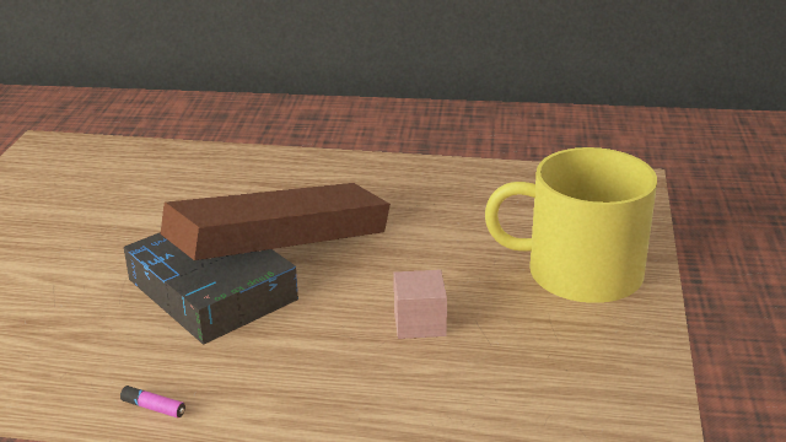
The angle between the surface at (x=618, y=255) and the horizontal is 90°.
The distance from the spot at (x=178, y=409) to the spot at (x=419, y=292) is 18.2 cm.
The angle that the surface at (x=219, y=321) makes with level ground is 90°.
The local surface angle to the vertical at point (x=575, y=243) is 0°.
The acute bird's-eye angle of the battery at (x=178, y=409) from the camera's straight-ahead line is 66°.
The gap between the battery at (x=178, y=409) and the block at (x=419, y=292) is 15.7 cm.
